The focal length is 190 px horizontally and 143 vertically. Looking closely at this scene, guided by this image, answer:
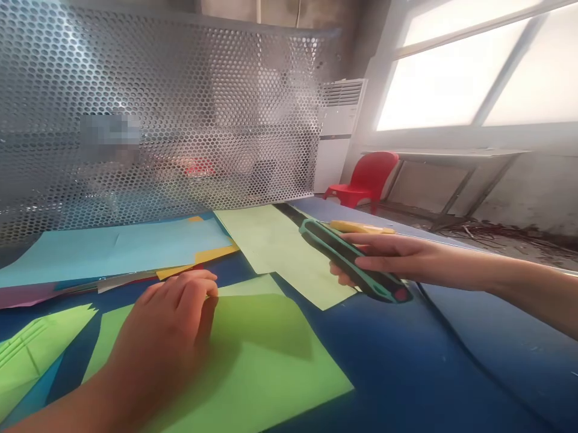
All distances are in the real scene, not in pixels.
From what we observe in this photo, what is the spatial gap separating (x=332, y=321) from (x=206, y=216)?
0.369 meters

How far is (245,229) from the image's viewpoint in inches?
15.26

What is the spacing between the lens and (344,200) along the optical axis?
2.192 metres

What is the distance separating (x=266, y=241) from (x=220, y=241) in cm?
8.8

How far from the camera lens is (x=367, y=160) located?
2.117 metres

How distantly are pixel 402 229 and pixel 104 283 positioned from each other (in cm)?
54.7

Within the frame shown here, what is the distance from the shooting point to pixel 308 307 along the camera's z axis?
235 mm

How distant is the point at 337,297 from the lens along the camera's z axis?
0.251 m

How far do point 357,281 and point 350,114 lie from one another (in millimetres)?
2765

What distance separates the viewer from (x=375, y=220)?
1.628 feet

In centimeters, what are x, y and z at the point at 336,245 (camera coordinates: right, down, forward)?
(5.0, 4.4, 23.9)

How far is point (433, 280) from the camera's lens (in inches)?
8.14

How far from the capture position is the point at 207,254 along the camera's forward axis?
0.969 ft

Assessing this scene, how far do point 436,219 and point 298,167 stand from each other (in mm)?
2055

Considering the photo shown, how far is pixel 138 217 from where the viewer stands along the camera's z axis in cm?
38.0

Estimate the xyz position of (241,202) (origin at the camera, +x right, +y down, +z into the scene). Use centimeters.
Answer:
(-13.9, -5.3, 53.9)

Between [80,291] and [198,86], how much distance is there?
983 mm

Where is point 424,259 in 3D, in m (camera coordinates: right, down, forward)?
(0.113, 0.050, 0.205)
